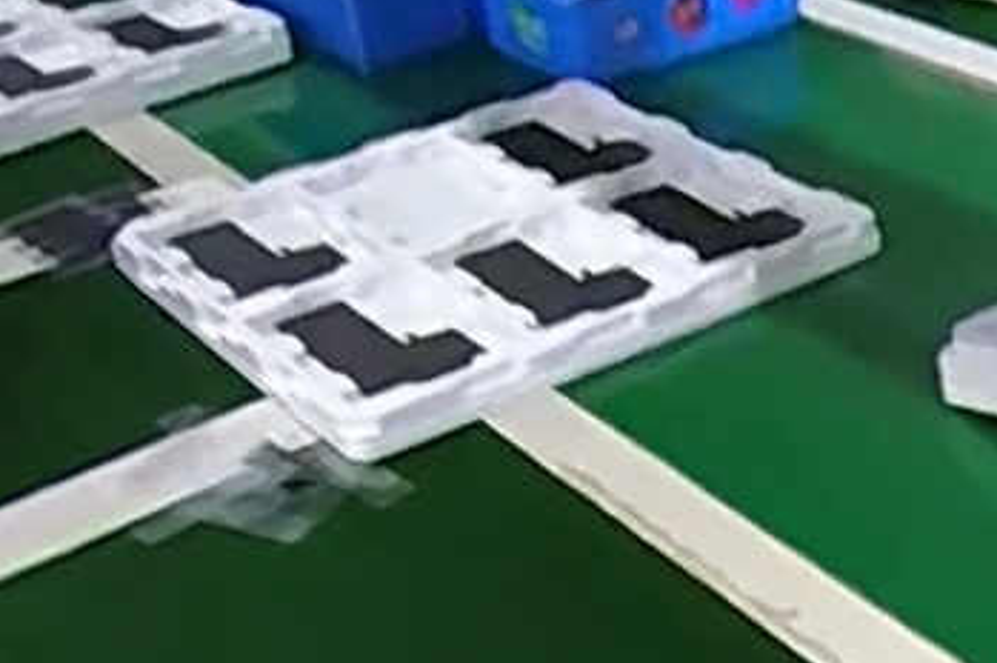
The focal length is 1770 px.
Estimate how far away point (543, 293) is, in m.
0.926
